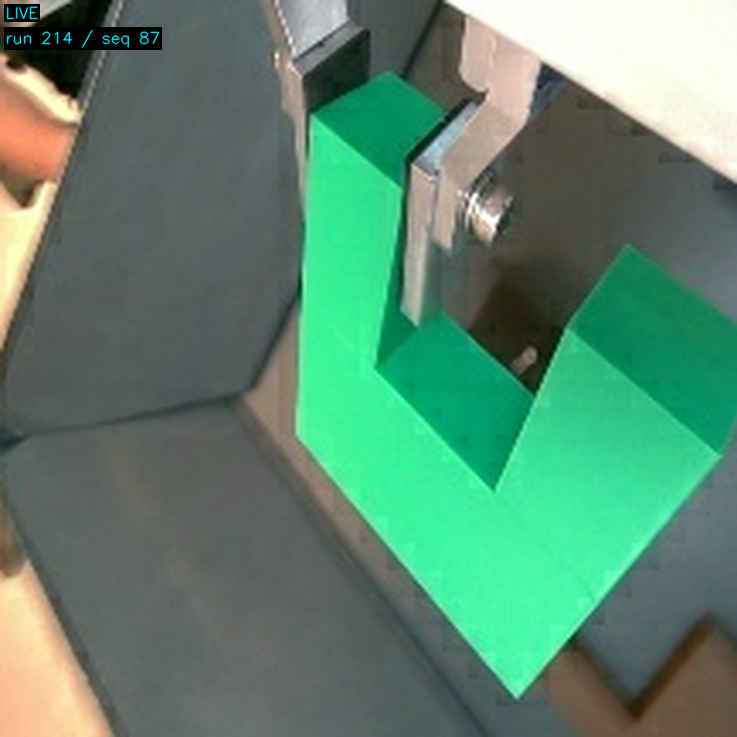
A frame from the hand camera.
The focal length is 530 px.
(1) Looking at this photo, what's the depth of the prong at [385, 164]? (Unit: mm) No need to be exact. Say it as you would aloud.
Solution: one hundred twenty-one millimetres
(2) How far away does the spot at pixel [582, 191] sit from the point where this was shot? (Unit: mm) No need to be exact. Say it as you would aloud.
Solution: three hundred ninety-six millimetres
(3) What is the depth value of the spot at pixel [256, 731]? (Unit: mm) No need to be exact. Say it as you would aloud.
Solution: four hundred eight millimetres
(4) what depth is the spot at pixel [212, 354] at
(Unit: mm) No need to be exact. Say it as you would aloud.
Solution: four hundred ninety-nine millimetres
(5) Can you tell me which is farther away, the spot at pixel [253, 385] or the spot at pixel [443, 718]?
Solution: the spot at pixel [253, 385]
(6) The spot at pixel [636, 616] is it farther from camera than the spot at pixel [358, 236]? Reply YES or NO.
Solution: YES
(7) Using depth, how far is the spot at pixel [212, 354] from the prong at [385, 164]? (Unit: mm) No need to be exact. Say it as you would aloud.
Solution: four hundred nine millimetres
